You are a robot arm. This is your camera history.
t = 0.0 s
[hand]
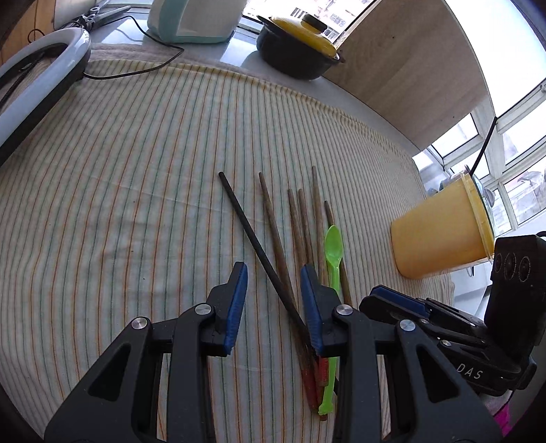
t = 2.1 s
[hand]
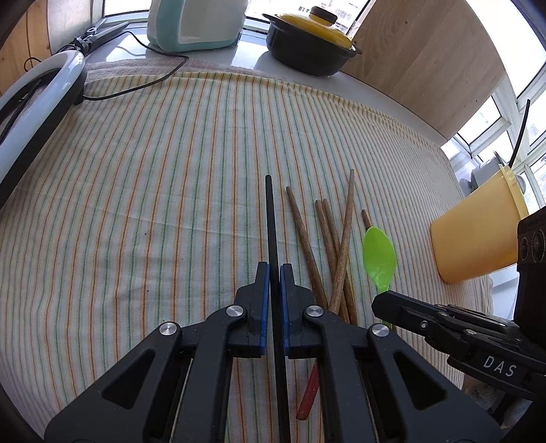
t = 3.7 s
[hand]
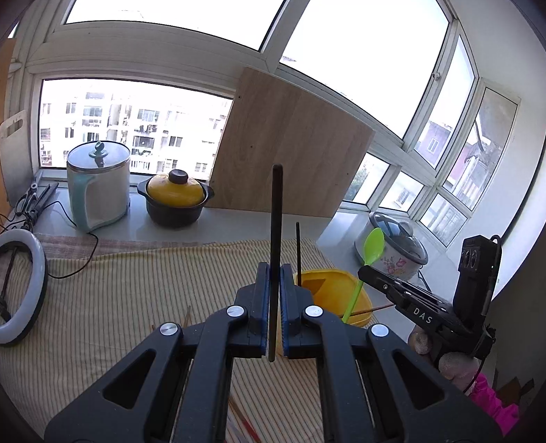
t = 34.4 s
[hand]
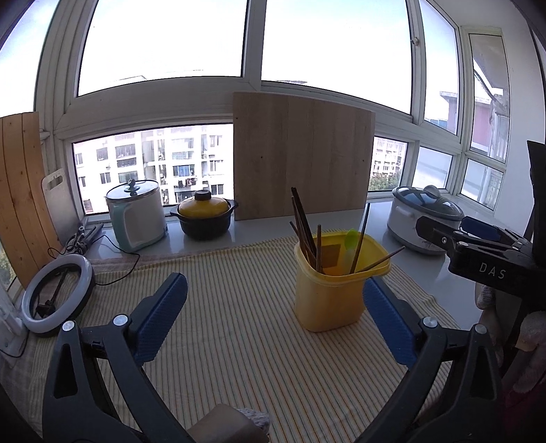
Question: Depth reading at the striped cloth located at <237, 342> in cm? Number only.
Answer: 30

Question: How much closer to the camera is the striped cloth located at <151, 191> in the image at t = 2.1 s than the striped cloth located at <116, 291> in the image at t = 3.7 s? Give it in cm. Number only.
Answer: 16

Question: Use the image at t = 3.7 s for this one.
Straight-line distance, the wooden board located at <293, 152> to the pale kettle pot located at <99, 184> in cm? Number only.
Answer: 54

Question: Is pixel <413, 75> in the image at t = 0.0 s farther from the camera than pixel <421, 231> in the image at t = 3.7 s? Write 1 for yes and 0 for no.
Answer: 0

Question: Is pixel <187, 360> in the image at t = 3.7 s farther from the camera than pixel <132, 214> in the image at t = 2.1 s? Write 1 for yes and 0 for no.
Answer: 0

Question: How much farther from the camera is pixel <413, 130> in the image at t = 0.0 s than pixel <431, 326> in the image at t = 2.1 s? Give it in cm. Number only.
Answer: 49

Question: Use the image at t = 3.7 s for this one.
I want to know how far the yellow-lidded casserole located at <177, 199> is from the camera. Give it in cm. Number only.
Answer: 45

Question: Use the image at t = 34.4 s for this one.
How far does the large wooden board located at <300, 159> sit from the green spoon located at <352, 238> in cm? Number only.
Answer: 41

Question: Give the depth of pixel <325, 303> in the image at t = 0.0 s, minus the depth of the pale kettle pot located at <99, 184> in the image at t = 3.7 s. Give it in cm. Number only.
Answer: -23

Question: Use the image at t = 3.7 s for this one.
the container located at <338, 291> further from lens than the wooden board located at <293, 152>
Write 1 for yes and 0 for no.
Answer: 0

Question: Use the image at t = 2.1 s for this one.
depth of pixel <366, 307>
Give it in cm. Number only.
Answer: 15

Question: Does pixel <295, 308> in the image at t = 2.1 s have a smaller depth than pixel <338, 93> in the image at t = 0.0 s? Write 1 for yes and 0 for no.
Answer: 1

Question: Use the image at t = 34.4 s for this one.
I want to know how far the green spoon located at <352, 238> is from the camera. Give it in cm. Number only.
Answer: 36

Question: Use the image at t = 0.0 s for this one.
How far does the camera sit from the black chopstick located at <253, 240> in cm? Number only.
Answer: 16

